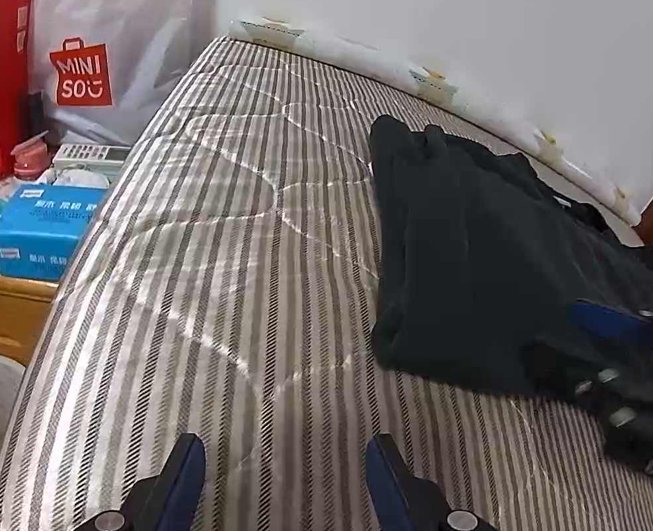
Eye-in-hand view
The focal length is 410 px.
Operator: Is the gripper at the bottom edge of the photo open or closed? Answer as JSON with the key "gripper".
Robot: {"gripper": "open"}
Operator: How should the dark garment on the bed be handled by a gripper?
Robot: Pinch the fabric gently at an edge and move it slowly so it doesn't bunch up or drag the bedding.
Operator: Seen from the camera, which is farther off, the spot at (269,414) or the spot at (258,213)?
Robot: spot at (258,213)
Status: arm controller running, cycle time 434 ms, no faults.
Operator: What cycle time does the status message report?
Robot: 434 ms
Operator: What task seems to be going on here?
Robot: A robot appears to be folding or arranging a dark piece of clothing on a bed.
